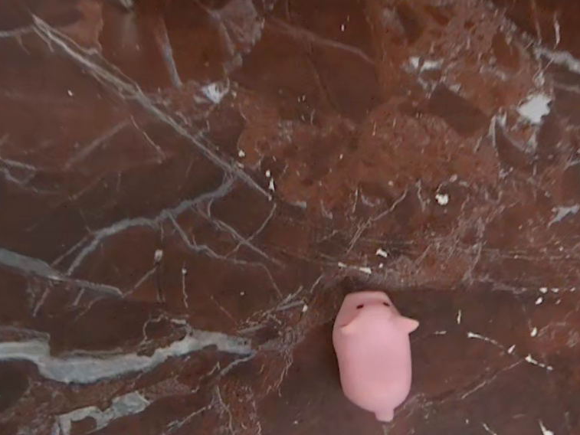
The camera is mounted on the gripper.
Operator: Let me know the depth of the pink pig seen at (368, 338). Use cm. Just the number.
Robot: 20.6
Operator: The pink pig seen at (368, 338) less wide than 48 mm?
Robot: yes
